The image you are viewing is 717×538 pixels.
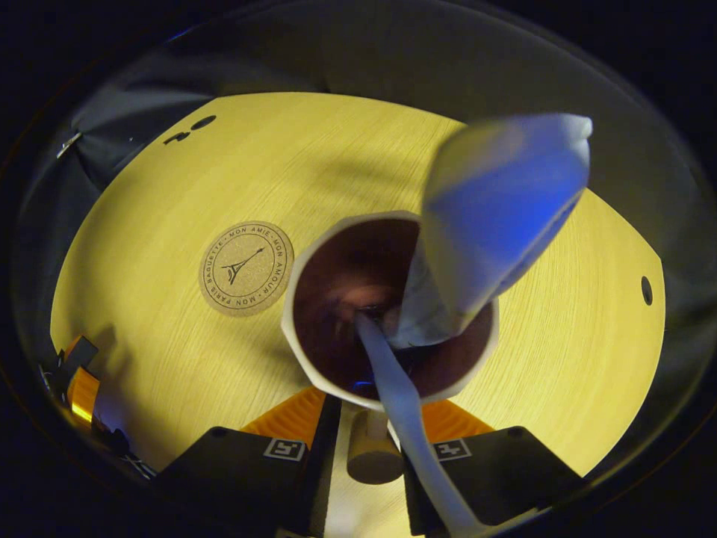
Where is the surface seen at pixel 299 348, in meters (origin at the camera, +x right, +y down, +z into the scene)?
(-0.020, 0.030, 0.075)

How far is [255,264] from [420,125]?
0.28 m

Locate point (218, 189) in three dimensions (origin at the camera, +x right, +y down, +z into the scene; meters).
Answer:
(-0.157, -0.102, 0.225)

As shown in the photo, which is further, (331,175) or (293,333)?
(331,175)

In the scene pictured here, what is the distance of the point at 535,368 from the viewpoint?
14.7cm

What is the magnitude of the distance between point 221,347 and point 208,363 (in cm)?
2.2

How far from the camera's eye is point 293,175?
0.738 feet

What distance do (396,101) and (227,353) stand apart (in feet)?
1.32

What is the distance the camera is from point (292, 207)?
0.21 metres

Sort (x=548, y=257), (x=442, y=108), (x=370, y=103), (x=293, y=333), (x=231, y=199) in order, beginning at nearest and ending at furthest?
1. (x=293, y=333)
2. (x=548, y=257)
3. (x=231, y=199)
4. (x=442, y=108)
5. (x=370, y=103)

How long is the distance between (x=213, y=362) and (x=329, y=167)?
0.23m

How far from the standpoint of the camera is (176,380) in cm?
14.7

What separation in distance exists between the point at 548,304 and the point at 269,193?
291 mm

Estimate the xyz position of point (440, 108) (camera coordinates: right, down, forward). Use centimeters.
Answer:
(10.9, -25.3, 25.0)

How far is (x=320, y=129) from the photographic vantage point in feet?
0.84

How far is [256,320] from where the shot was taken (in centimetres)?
17.0

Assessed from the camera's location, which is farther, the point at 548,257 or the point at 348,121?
the point at 348,121

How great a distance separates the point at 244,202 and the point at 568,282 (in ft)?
1.11

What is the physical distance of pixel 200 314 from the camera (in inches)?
6.76

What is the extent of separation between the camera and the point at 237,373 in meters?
0.15

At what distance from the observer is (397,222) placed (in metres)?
0.09

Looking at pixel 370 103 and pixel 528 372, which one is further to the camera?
pixel 370 103

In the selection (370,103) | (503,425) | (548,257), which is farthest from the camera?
(370,103)
